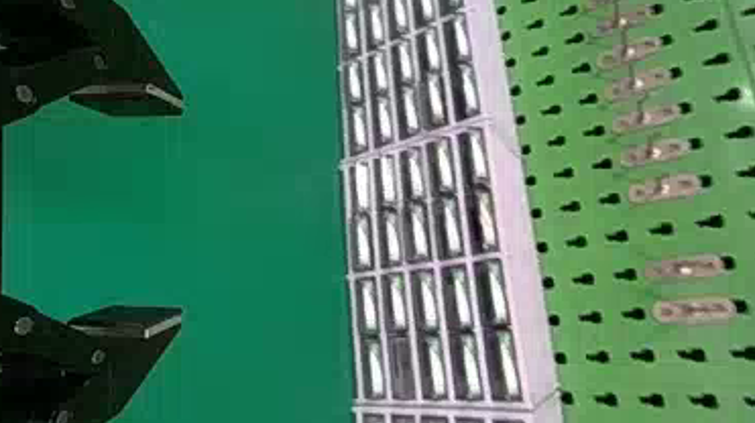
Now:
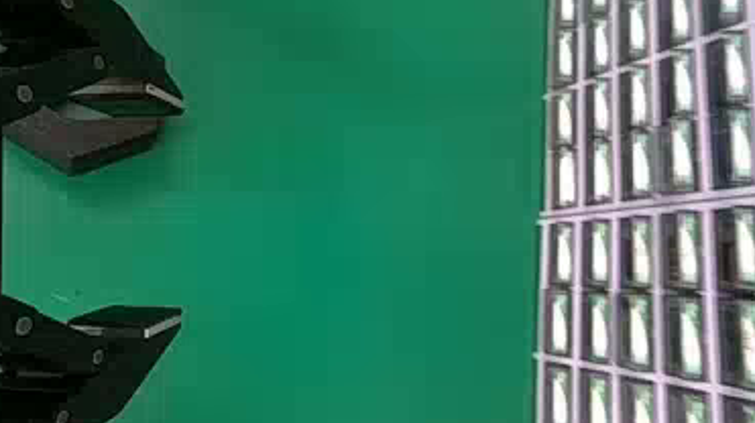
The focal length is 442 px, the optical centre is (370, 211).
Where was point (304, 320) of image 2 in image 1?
[128, 227]
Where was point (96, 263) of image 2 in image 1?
out of view
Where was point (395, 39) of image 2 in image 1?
out of view
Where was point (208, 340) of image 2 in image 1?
[20, 238]
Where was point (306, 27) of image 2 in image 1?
out of view
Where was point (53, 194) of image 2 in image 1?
out of view
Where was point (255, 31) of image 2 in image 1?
out of view
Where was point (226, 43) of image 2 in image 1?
out of view
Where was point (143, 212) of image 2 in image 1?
out of view
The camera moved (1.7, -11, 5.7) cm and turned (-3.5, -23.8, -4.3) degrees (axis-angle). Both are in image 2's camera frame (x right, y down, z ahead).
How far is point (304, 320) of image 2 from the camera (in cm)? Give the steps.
In image 1: (128, 227)
Lens distortion: small
Without the rotation = (128, 227) rotated by (3.5, 23.8, 4.3) degrees = (332, 190)
Disparity in y = 190 − 320 = -130 px
Pixels from centre = 190 − 211 = -21 px
Depth = (focal length × move down − pixels from centre × move ahead) ÷ disparity = (442 × (-11) − (-21) × 5.7) ÷ (-130) = (-4862 − (-119.7)) ÷ (-130) = -4742.3 ÷ (-130) = 36.5 cm
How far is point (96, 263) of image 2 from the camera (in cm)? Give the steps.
In image 1: out of view, so can't triangulate
Estimated depth ≈ 28.6 cm
